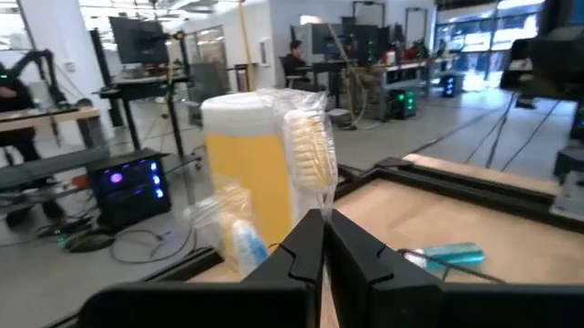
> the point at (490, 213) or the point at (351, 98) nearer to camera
the point at (490, 213)
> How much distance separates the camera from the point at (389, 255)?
0.07 m
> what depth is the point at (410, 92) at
4.34 m
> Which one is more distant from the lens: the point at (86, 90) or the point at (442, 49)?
the point at (442, 49)
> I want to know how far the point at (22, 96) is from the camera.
2.29 m
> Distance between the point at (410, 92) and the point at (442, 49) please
1.11 m
